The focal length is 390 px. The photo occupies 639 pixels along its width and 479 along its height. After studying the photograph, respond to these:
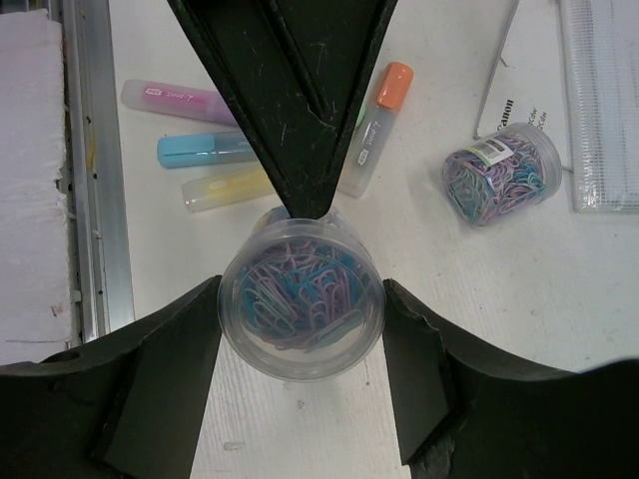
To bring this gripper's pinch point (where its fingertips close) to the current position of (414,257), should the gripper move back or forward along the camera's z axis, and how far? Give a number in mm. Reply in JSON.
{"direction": "forward", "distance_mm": 142}

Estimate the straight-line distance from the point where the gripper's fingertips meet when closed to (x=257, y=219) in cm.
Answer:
15.6

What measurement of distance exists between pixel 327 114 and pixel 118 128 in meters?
0.262

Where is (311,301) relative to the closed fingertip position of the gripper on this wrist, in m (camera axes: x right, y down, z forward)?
(0.003, 0.002, -0.018)

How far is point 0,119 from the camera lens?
0.311 meters

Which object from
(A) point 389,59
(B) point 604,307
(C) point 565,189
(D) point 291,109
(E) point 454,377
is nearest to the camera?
(E) point 454,377

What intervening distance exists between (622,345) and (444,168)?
181mm

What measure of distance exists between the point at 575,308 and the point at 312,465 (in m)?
0.219

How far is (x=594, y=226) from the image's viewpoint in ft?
0.981

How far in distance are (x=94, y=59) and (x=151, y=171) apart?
0.127 metres

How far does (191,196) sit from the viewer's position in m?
0.287

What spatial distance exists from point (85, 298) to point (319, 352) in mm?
232

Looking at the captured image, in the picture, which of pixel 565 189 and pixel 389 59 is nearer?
pixel 565 189

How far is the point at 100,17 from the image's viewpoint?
343 mm

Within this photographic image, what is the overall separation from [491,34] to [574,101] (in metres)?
0.092

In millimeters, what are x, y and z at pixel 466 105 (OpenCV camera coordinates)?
(121, -116, 321)

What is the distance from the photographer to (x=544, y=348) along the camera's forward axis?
27.7cm

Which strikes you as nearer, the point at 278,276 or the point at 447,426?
the point at 447,426

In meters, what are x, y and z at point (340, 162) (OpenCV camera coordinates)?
(0.007, -0.027, 0.126)

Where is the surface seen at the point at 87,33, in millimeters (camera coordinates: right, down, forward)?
(-207, -189, 344)

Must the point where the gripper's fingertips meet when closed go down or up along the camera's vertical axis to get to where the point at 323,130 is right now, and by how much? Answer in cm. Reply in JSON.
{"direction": "up", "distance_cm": 5.2}

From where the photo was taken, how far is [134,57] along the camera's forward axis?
327 mm

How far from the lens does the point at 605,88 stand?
1.004 feet

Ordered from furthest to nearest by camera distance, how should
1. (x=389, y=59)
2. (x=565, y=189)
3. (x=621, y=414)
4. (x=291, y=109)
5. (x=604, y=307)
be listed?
(x=389, y=59), (x=565, y=189), (x=604, y=307), (x=291, y=109), (x=621, y=414)

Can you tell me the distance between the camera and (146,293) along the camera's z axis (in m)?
0.282

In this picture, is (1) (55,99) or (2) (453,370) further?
(1) (55,99)

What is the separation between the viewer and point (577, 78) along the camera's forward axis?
0.309 m
